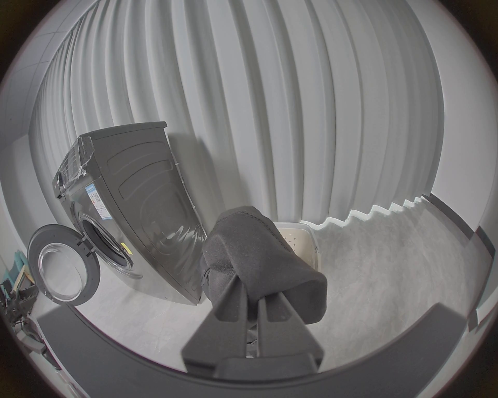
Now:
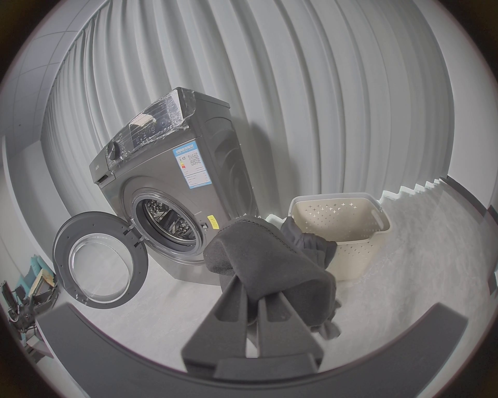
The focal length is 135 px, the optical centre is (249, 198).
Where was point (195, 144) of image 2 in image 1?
[94, 185]
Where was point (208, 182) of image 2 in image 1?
[110, 217]
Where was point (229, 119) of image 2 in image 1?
[162, 141]
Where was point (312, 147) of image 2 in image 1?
[260, 164]
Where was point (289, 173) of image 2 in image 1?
[239, 191]
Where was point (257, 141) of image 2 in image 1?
[203, 157]
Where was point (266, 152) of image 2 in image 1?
[211, 169]
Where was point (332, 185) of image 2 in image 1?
[287, 205]
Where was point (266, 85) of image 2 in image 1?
[210, 98]
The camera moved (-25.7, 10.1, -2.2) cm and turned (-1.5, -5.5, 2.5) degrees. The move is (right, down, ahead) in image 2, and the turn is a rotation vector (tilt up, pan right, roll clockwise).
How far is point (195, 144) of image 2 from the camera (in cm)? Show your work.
Same point in image 1: (94, 185)
Lens distortion: too large to triangulate
Depth ≈ 28.1 cm
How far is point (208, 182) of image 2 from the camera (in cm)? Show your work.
Same point in image 1: (110, 217)
Lens distortion: too large to triangulate
Depth ≈ 32.9 cm
